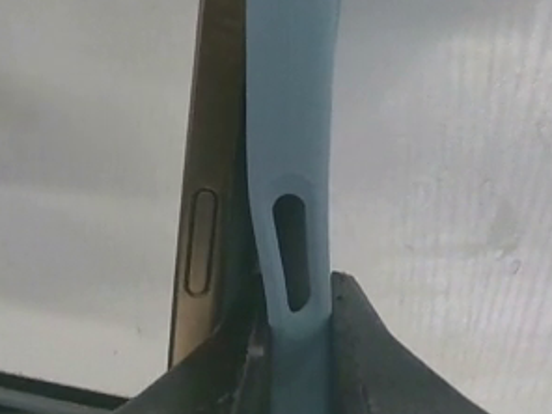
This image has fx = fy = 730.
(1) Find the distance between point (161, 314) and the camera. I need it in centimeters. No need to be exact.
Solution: 27
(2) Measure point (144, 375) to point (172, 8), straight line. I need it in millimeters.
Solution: 158
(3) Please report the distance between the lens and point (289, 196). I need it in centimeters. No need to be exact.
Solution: 11
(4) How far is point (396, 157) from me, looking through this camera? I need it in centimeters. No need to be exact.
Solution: 21
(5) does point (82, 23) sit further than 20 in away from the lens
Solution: No.
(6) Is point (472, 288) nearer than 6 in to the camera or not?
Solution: No.
